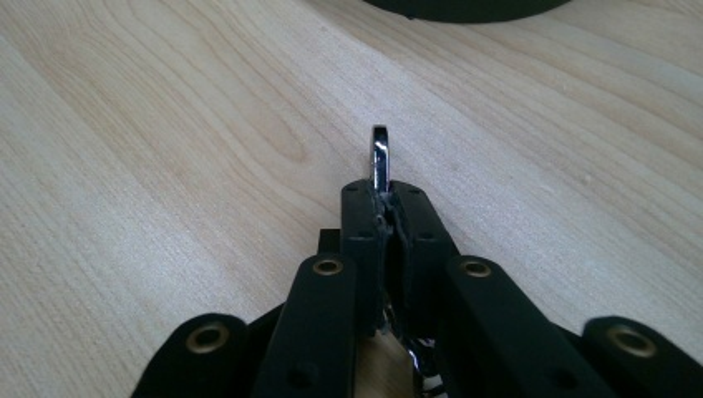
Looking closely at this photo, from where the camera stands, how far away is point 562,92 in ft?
0.41

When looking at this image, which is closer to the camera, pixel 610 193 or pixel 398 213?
pixel 398 213

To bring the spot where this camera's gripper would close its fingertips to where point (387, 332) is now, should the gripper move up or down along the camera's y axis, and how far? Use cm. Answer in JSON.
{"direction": "down", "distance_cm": 2.5}

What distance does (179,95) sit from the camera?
13.1 cm

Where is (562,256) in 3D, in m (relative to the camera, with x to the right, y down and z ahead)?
(0.064, 0.017, 0.108)

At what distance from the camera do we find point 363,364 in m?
0.08

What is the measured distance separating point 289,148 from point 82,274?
76mm

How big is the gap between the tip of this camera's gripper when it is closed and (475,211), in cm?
3.0

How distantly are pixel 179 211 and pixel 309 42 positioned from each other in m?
0.08

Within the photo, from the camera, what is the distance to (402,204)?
0.285 ft

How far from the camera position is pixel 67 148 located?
126 mm

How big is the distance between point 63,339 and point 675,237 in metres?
0.19

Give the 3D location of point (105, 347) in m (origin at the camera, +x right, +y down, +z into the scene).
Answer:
(-0.072, 0.044, 0.105)

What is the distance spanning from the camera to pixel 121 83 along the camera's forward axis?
13.3cm

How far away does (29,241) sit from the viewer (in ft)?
0.38

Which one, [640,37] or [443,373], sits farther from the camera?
[640,37]

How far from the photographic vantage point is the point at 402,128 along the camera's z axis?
4.83 inches

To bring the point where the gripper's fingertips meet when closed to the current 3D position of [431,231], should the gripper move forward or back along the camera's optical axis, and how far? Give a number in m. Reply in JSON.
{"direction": "back", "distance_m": 0.034}

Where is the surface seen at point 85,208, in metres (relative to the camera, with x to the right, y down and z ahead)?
(-0.088, 0.003, 0.119)

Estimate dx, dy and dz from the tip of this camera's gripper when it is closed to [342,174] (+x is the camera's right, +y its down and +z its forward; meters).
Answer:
(-0.012, -0.014, 0.007)

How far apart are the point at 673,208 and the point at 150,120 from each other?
176 millimetres

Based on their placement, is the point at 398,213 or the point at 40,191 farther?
the point at 40,191

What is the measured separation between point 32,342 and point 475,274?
5.02 inches

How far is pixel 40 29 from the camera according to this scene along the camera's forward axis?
0.466 feet

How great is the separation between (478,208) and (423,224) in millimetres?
42
